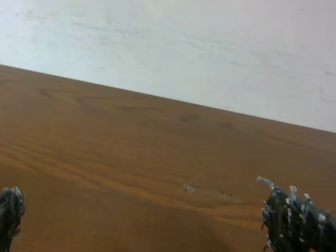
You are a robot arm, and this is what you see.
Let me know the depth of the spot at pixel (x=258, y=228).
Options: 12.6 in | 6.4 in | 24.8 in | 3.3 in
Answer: 12.6 in
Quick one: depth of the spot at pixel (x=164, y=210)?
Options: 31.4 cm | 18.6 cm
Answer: 31.4 cm
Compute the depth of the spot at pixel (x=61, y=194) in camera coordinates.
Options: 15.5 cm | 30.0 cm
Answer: 30.0 cm
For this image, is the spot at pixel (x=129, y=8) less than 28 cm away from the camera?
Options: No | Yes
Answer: No
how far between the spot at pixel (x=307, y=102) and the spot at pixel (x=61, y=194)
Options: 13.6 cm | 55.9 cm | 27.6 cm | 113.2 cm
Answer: 55.9 cm
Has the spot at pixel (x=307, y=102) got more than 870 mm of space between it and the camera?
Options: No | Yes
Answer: No
